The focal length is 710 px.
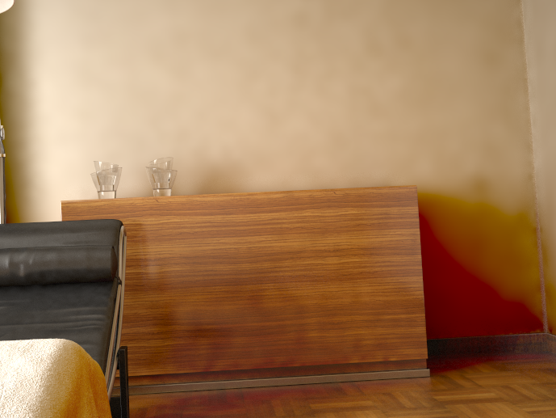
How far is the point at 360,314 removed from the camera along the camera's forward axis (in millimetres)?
3385

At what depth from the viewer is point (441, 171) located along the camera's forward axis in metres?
3.89

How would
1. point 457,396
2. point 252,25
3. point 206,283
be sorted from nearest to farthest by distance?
point 457,396, point 206,283, point 252,25

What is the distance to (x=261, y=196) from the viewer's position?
132 inches

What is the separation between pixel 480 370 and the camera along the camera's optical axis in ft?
11.5

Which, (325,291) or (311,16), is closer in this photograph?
(325,291)

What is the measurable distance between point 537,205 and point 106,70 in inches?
95.9

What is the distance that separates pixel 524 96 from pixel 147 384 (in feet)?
8.19

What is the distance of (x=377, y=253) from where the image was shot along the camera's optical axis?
11.1ft

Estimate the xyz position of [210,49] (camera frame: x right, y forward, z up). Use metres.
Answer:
(-0.36, 3.77, 0.85)

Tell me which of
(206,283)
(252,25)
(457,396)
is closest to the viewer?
(457,396)

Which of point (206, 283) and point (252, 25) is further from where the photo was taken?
point (252, 25)

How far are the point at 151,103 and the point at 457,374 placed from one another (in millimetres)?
2043

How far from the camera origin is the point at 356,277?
3.39m

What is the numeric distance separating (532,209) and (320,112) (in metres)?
1.26

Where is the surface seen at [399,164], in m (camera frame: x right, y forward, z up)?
(0.65, 3.87, 0.24)

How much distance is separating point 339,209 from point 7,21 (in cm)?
201

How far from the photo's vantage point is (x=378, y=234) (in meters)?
3.40

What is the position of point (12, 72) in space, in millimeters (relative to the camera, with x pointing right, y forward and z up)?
(-1400, 3667, 718)

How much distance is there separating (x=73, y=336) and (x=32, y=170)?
1.59m

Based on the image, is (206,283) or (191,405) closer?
(191,405)

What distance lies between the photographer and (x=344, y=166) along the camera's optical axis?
3838mm

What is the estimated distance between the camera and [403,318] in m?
3.40
